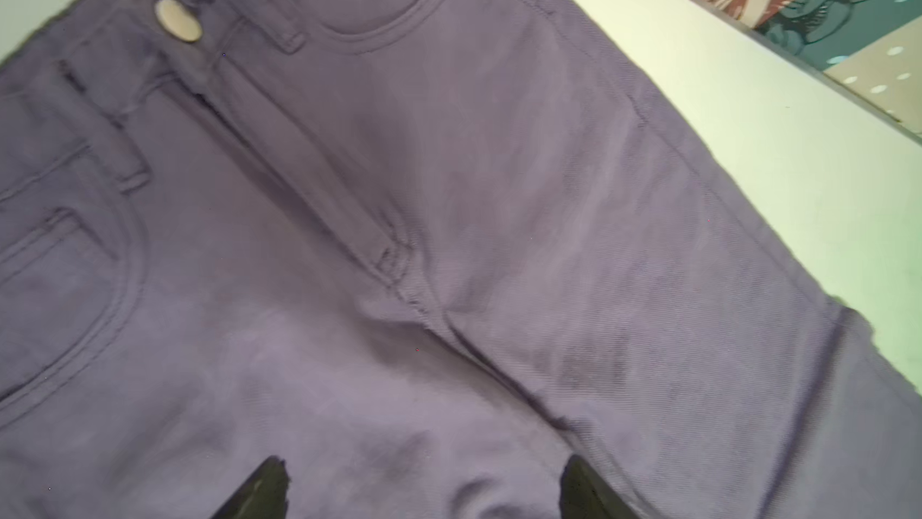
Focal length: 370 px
To line up with the trousers at (x=367, y=236), the gripper must shift left.
Measured in the wrist cam image, the trousers at (x=367, y=236)'s vertical distance from the end effector's aim line is 0.011 metres up.
For the fingertips to be even with the trousers at (x=367, y=236), the arm must advance 0.121 metres.
